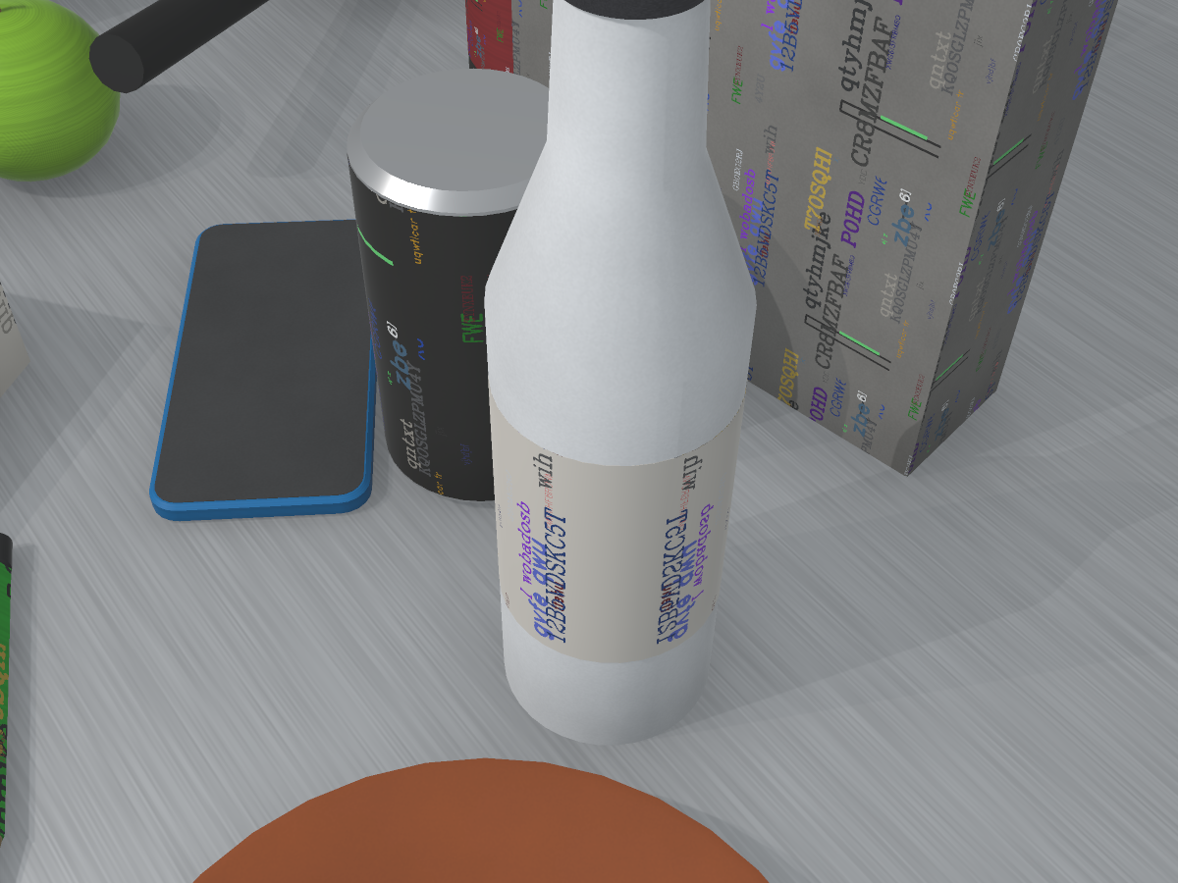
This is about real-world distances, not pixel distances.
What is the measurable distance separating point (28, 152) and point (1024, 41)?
368 mm

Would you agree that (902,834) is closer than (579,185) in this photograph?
No

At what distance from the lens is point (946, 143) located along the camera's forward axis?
376 mm

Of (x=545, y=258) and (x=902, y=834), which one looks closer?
(x=545, y=258)

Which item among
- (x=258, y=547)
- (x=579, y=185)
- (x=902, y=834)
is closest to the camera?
(x=579, y=185)

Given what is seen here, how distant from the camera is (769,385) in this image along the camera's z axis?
1.586 feet

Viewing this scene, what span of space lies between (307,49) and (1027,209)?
1.164 feet

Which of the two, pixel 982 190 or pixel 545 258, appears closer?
pixel 545 258

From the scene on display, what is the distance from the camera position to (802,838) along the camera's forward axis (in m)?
0.373

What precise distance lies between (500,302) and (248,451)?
18.2 centimetres

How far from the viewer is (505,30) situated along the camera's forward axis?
0.526m

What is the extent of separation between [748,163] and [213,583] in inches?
8.16

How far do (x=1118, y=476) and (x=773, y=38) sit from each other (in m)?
0.186

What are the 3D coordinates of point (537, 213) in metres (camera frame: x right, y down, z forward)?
(-0.010, -0.046, 0.284)

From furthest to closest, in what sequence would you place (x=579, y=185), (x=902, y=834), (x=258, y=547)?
1. (x=258, y=547)
2. (x=902, y=834)
3. (x=579, y=185)

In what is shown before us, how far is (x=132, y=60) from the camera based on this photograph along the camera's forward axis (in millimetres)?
503

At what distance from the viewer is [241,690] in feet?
1.319

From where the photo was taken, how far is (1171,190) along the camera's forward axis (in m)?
0.570

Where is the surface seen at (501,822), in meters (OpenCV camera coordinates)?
(-0.022, 0.096, 0.357)

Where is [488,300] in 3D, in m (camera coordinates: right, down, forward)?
(-0.022, -0.031, 0.306)

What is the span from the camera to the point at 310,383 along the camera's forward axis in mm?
476

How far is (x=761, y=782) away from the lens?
0.384 metres
